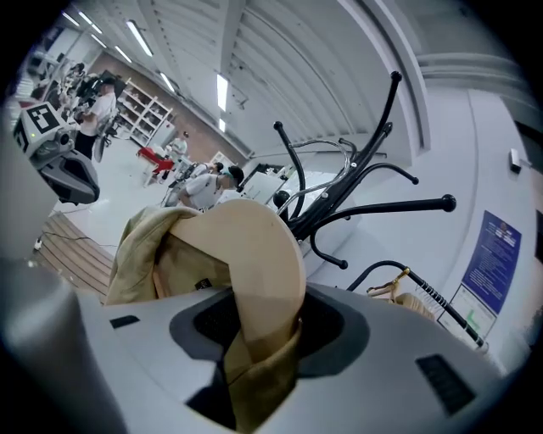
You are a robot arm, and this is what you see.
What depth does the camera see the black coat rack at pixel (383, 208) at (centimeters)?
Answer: 14.7 centimeters
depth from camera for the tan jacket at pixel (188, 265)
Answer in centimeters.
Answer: 12.4 centimeters
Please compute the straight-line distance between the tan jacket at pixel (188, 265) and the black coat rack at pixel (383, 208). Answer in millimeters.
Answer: 258 millimeters
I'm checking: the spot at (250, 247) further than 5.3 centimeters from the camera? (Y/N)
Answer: Y
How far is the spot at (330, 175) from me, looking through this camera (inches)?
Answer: 22.8 inches
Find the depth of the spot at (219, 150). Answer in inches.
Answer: 182.9 inches
